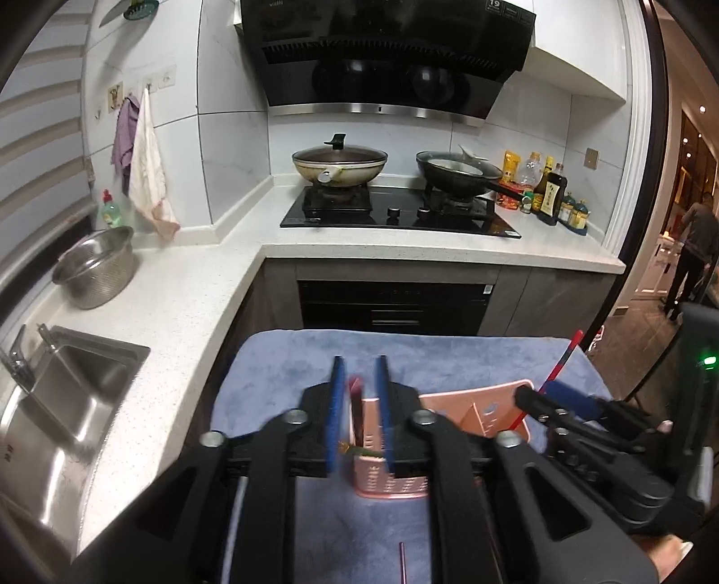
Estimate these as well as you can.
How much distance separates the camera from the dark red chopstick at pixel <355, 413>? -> 22.5 cm
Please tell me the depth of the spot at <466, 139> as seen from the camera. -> 102.9 cm
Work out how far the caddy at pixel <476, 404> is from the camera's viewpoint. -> 25.0 cm
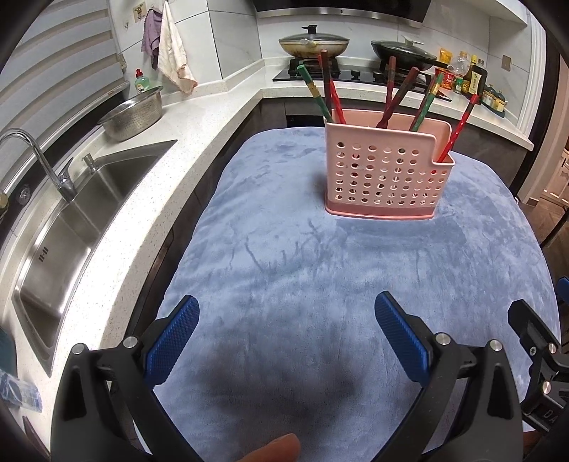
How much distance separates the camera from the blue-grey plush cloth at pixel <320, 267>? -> 27.0 cm
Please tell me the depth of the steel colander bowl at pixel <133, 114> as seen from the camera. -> 49.8 cm
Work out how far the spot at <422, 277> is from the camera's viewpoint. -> 23.8 cm
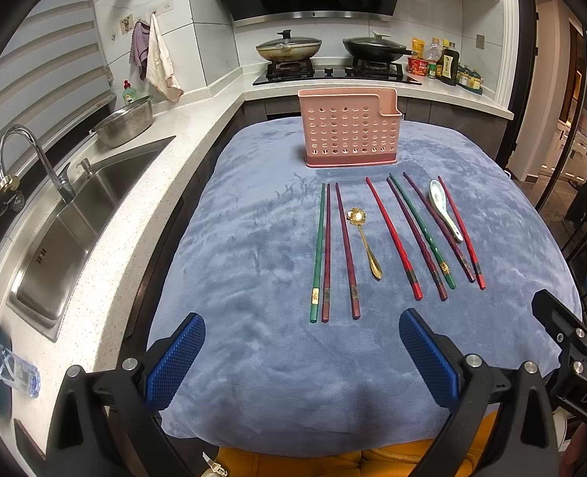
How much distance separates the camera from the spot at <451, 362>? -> 6.1 cm
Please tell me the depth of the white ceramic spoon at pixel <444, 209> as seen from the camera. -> 32.6 cm
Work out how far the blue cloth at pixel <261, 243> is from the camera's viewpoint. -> 32.7 cm
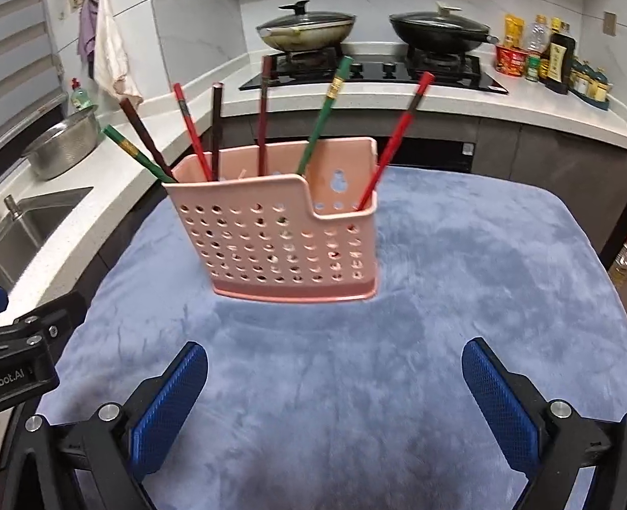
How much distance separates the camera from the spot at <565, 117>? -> 55.6 cm
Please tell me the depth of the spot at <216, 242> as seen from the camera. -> 28.8 cm
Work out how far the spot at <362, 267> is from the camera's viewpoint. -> 29.0 cm
